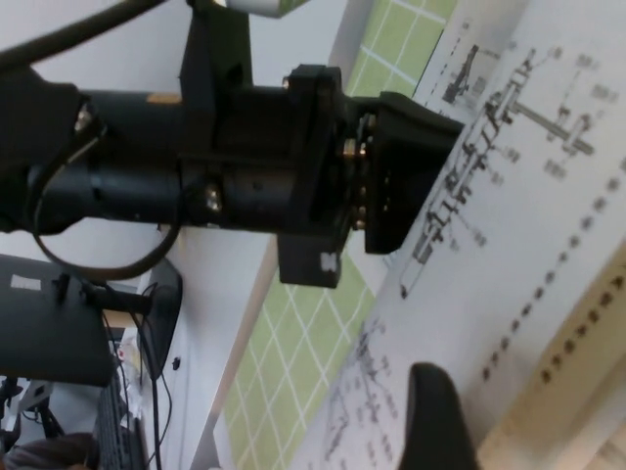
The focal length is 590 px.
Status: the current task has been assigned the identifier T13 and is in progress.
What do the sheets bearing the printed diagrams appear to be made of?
White paper
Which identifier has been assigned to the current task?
The current task has been assigned the identifier T13.
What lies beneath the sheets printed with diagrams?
A green surface marked with a grid of white lines lies beneath the printed sheets.
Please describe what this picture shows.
The picture shows a tilted view of a black robotic arm or gripper with cables above white sheets of printed diagrams on a green gridded surface, with a black monitor or screen in the background.
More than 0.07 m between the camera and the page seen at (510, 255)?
yes
